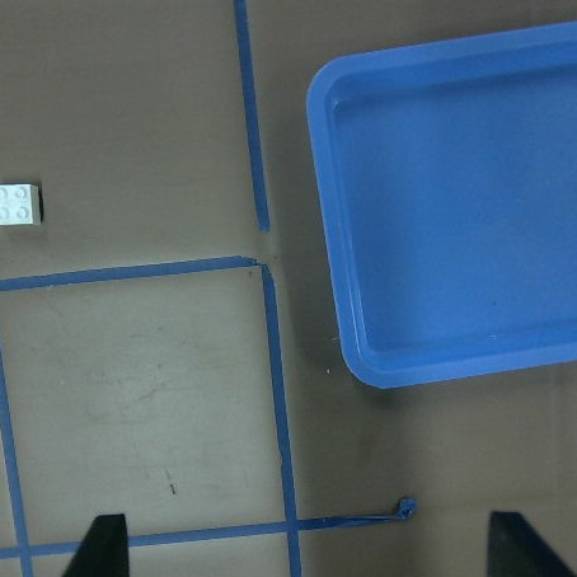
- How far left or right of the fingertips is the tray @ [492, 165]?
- right: 17.6 centimeters
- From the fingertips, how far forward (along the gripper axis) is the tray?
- around 35.5 centimeters
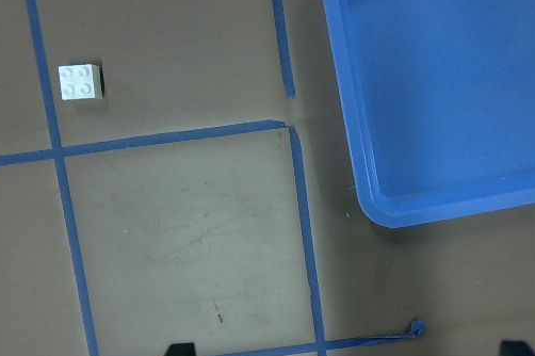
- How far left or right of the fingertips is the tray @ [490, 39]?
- right: 16.5 centimeters
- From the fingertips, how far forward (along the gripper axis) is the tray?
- around 35.7 centimeters
